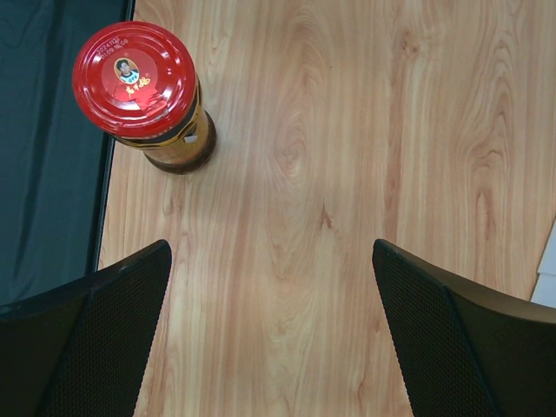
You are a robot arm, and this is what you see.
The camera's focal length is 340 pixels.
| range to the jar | 0.180 m |
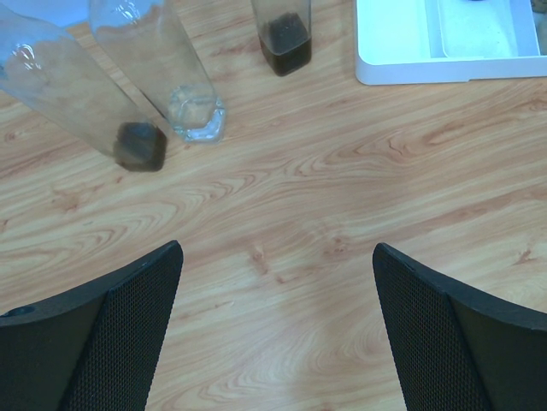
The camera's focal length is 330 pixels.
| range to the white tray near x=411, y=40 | 0.422 m |
